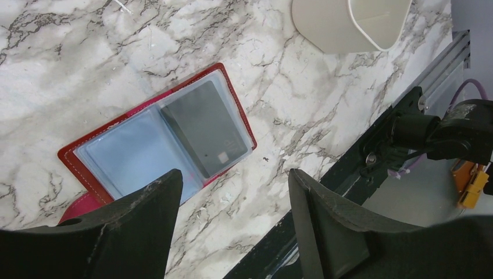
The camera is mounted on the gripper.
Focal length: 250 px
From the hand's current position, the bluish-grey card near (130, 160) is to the left.
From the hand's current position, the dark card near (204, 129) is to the left.
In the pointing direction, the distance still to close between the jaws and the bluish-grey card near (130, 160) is 43 millimetres.
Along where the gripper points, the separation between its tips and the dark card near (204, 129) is 83 millimetres.
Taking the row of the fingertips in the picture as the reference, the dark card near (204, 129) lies above it.
